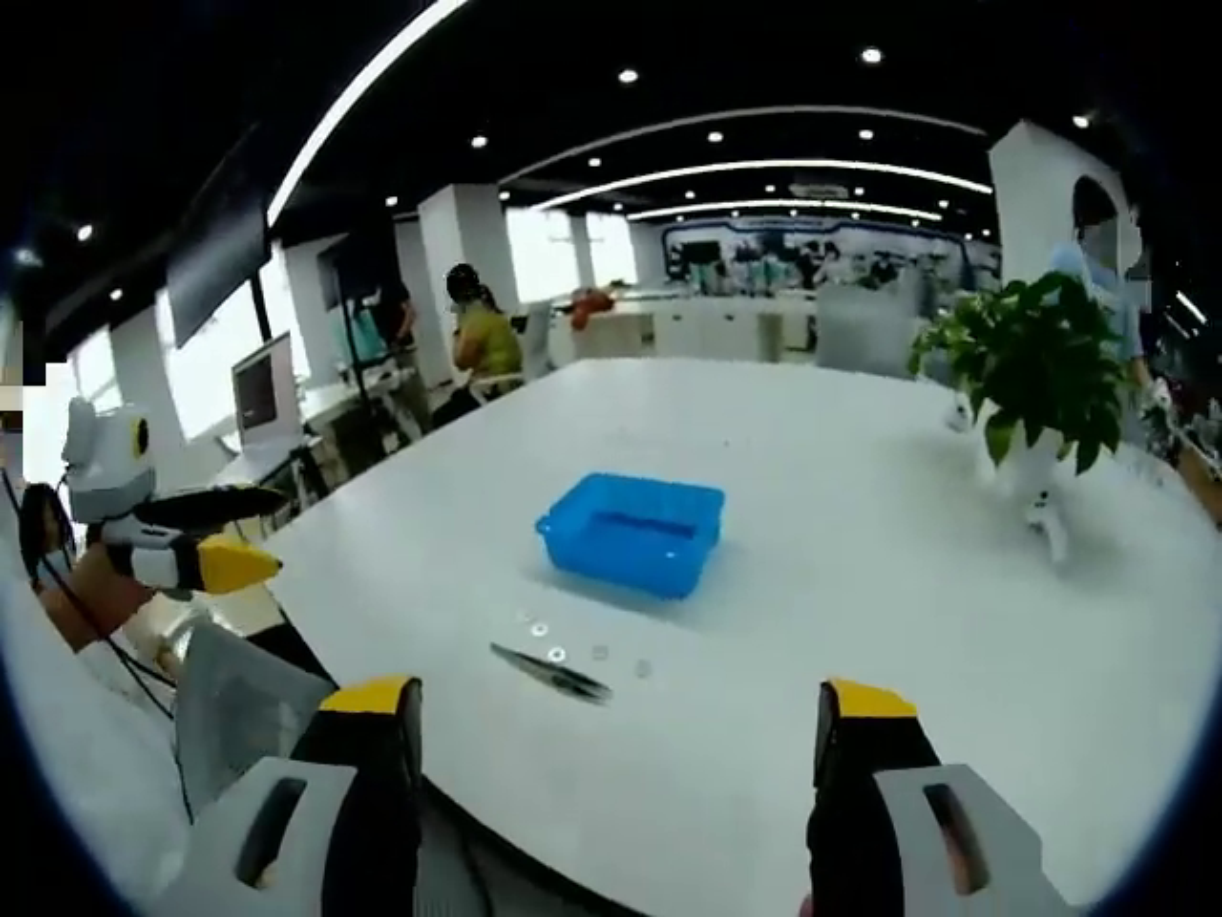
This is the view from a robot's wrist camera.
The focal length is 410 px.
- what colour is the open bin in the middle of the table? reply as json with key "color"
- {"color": "blue"}
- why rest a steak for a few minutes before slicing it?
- Resting helps the meat hold on to its juices when it's cut.
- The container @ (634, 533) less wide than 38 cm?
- yes
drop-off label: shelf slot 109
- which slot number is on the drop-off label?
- Slot 109
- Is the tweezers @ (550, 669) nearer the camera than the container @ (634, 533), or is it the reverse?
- the tweezers
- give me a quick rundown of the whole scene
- A gripper with yellow-tipped jaws is facing a large white table that holds an open bin, a pair of tweezers, some small ring-shaped parts and a leafy plant. Behind it is an office or lab with a dark ceiling, strip lights and people at work.
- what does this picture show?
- A wide-angle view from a gripper over a white table with a bin, small parts and tweezers on it, in a busy open office.
